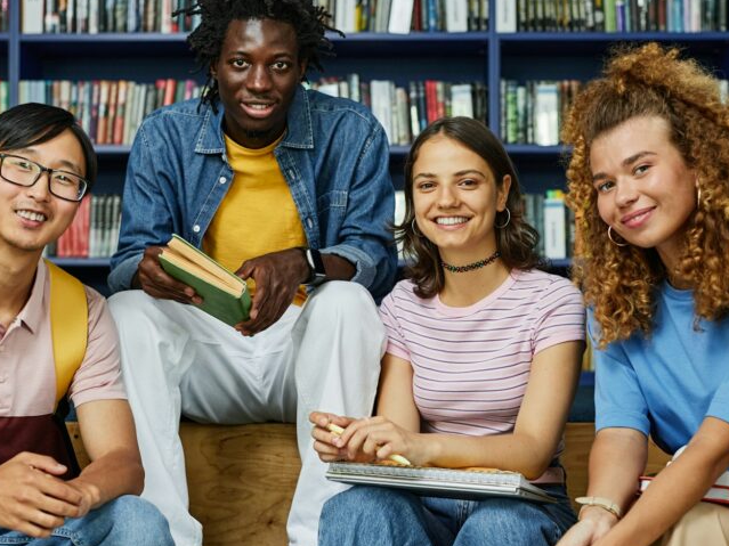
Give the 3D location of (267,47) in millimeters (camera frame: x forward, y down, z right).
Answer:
(2095, -432, -186)

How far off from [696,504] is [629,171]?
1.48ft

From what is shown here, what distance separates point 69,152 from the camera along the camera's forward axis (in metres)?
1.70

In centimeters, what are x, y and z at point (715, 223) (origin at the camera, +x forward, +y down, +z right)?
(147, -7, 47)

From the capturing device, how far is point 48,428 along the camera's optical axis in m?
1.69

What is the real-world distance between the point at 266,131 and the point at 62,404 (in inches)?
27.3

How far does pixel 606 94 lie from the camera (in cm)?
153

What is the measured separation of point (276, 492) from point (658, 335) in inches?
31.6

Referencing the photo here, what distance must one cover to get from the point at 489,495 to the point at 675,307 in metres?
0.38

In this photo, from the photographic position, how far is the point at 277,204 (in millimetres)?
2172

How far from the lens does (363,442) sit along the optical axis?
61.5 inches

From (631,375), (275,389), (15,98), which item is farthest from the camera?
(15,98)

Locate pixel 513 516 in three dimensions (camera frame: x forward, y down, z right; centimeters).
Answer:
(149, 34, 21)

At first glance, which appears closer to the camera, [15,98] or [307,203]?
[307,203]

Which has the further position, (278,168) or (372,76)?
(372,76)

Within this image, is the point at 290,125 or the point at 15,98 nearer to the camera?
the point at 290,125

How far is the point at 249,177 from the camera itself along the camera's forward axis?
7.16ft

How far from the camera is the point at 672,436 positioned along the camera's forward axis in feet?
5.18

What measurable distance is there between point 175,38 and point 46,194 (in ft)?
7.58

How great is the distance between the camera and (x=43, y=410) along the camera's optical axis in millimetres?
1688

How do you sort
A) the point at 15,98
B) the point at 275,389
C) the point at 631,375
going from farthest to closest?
the point at 15,98, the point at 275,389, the point at 631,375

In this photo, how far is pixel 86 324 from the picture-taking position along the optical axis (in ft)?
5.71

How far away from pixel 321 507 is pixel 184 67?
9.19 ft
